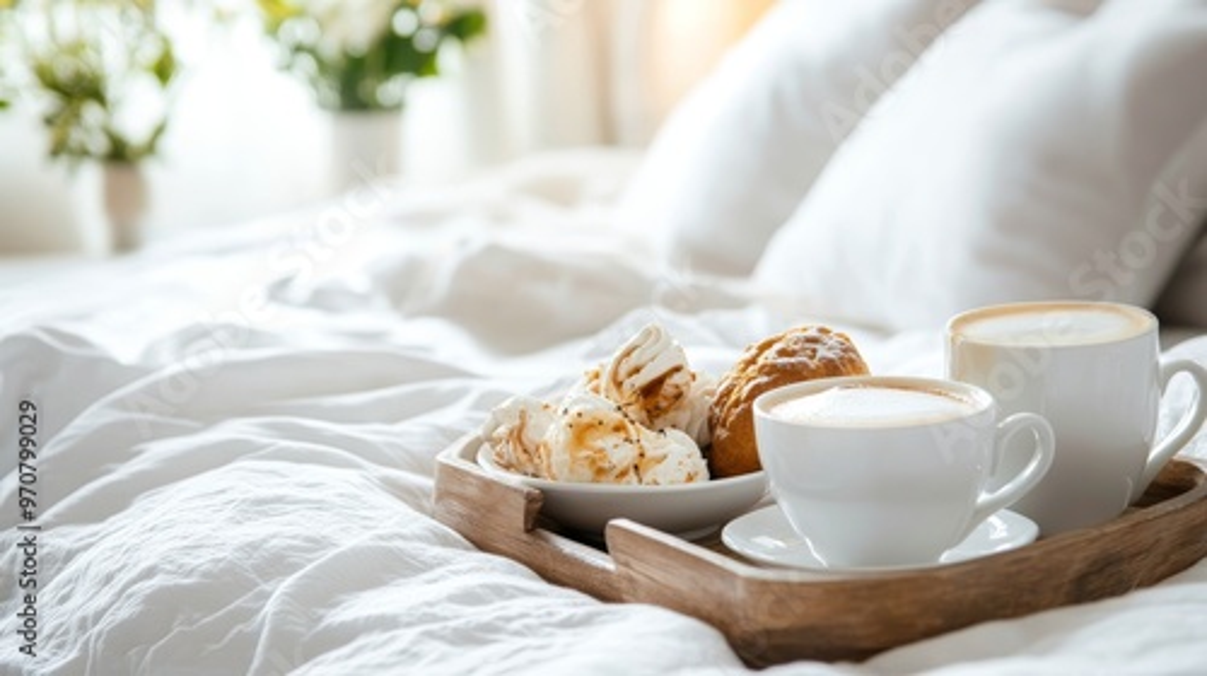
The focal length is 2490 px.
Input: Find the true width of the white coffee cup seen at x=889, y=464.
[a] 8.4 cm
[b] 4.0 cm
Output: a
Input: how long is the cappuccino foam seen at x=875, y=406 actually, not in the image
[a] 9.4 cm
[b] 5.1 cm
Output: a
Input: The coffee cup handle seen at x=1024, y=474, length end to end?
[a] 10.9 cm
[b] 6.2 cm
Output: b
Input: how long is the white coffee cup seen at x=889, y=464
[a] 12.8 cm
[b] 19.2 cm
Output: a
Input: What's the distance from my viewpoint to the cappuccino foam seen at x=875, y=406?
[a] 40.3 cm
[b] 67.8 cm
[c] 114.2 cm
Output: c
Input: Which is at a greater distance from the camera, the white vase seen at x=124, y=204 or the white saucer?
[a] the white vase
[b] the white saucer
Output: a
